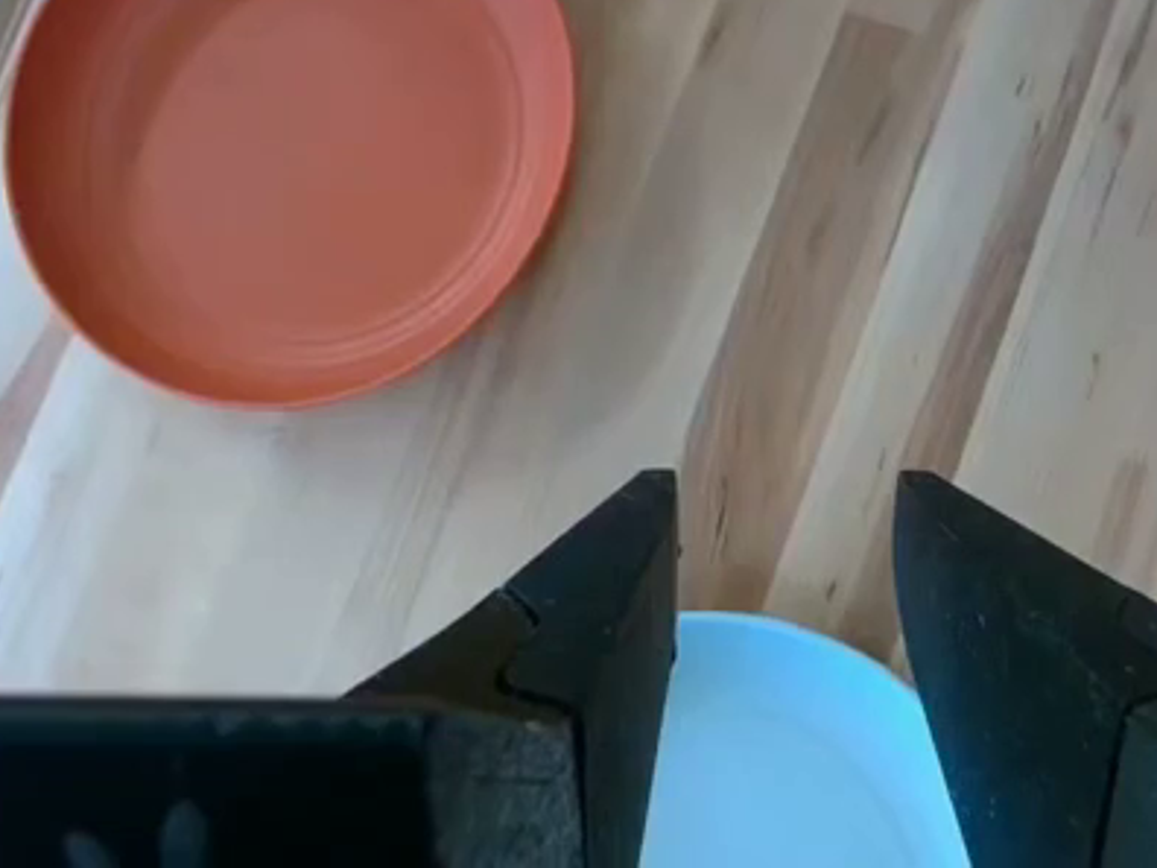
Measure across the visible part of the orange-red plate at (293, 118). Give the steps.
Real size ~ 19.8 cm
Edge pixels: (7, 124), (574, 124)
Size in pixels = 574 - 7 = 567 px
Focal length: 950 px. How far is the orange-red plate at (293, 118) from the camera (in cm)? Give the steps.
Distance = focal length * real size / size in pixels = 950 * 19.8 / 567 = 33.2 cm
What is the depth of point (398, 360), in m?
0.308
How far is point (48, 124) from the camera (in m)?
0.328
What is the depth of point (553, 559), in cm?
7.9
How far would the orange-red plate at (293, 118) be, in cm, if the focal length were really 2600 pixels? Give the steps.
Distance = focal length * real size / size in pixels = 2600 * 19.8 / 567 = 90.8 cm
